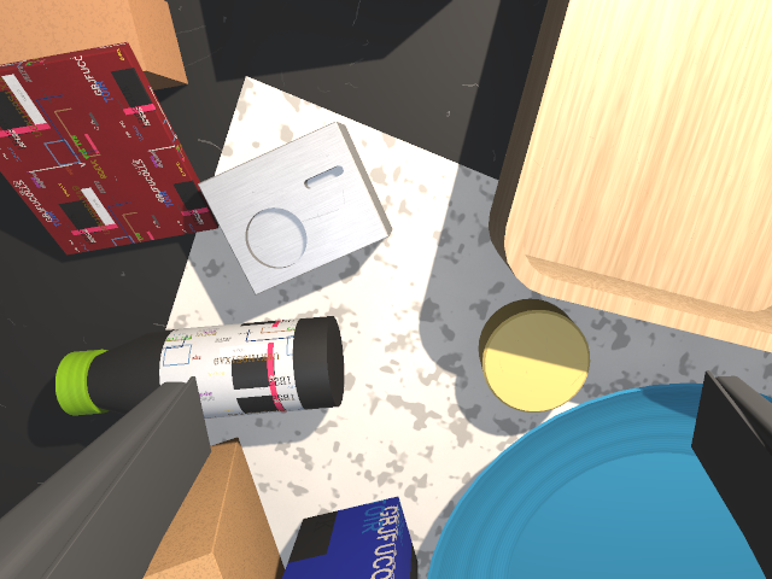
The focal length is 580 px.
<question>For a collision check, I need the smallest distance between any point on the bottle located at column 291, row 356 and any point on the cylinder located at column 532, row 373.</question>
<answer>7 cm</answer>
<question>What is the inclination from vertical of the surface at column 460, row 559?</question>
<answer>66°</answer>
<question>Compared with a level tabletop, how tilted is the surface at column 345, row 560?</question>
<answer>90°</answer>
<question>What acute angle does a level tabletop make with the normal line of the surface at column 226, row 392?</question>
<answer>82°</answer>
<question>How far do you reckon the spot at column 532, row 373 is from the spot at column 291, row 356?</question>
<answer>11 cm</answer>
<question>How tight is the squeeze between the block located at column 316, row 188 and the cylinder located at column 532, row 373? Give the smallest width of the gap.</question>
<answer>7 cm</answer>
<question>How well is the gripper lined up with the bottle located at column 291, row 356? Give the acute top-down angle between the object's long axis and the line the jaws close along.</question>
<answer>4°</answer>
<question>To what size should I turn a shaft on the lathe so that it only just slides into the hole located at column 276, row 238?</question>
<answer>3 cm</answer>
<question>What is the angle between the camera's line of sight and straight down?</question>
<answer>13°</answer>
